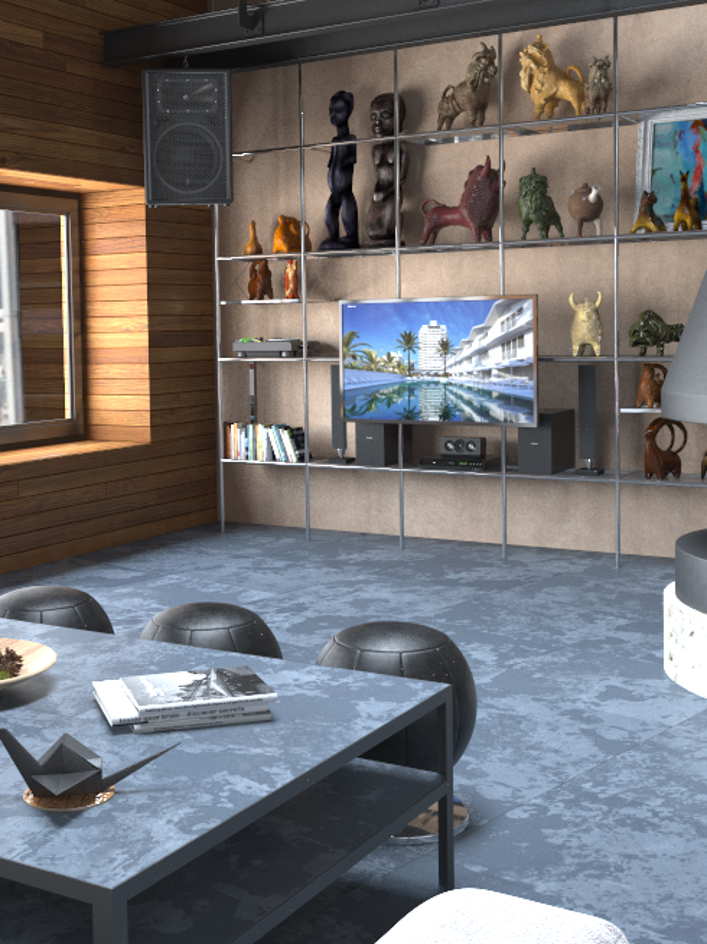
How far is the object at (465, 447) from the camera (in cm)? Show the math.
Opposite edges: (440, 448), (486, 448)
Actual size ≈ 24.1 cm
Apparent size = 486 - 440 = 46 px
Focal length ≈ 1280 px
Depth = focal length * actual size / apparent size = 1280 * 24.1 / 46 = 670.6 cm
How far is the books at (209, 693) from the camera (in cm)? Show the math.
Opposite edges: (133, 699), (270, 687)
Actual size ≈ 26.8 cm
Apparent size = sqrt((270 - 133)^2 + (699 - 687)^2) = 138 px
Depth = focal length * actual size / apparent size = 1280 * 26.8 / 138 = 248.6 cm
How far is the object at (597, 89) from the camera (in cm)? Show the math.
Opposite edges: (598, 57), (599, 114)
Actual size ≈ 27.0 cm
Apparent size = sqrt((599 - 598)^2 + (114 - 57)^2) = 57 px
Depth = focal length * actual size / apparent size = 1280 * 27.0 / 57 = 606.3 cm
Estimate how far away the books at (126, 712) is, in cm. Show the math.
Opposite edges: (103, 714), (262, 702)
Actual size ≈ 31.3 cm
Apparent size = sqrt((262 - 103)^2 + (714 - 702)^2) = 159 px
Depth = focal length * actual size / apparent size = 1280 * 31.3 / 159 = 252.0 cm
